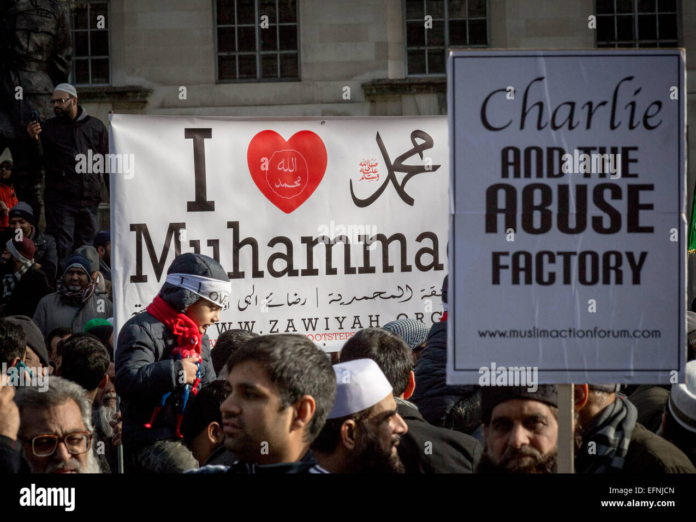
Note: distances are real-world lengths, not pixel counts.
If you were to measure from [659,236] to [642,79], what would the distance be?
53 cm

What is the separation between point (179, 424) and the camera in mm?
3874

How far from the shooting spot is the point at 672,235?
9.58 ft

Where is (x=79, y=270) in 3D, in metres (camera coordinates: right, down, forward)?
(-1.86, 0.07, 6.21)

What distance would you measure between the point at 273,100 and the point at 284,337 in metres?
12.1

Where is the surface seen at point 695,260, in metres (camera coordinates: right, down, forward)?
(5.14, 0.00, 13.29)

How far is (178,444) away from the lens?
12.6 feet

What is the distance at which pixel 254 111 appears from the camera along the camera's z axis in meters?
14.4

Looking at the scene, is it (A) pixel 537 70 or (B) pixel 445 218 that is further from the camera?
(B) pixel 445 218

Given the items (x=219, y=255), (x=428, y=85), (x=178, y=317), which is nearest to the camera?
(x=178, y=317)

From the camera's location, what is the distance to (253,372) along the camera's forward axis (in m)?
2.71

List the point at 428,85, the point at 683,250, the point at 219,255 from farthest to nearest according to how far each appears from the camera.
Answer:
the point at 428,85 > the point at 219,255 > the point at 683,250

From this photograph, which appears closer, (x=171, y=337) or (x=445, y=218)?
(x=171, y=337)

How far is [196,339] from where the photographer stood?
402 cm

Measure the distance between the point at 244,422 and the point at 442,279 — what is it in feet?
9.36

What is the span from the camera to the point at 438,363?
4313 mm

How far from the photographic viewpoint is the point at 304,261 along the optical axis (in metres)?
5.19

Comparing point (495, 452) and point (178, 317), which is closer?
point (495, 452)

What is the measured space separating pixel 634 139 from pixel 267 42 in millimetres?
12333

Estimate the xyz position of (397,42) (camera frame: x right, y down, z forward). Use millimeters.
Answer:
(804, -3540, 14540)

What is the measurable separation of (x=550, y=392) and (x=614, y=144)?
33.8 inches

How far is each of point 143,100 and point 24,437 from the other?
11921 millimetres

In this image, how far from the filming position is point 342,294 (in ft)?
16.9
